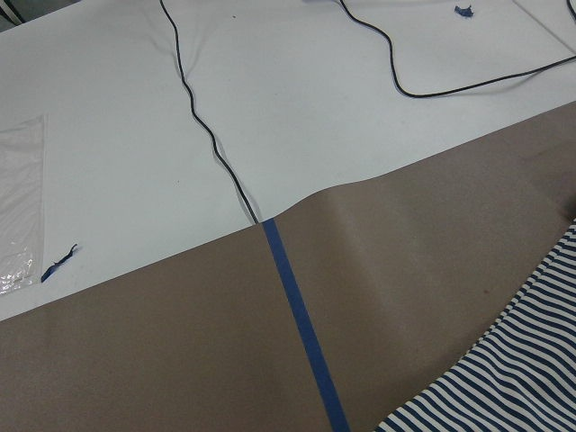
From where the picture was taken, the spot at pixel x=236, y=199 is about 48.8 cm away.
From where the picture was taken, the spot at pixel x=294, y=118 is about 53.5 cm away.
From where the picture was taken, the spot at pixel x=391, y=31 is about 58.4 cm away.
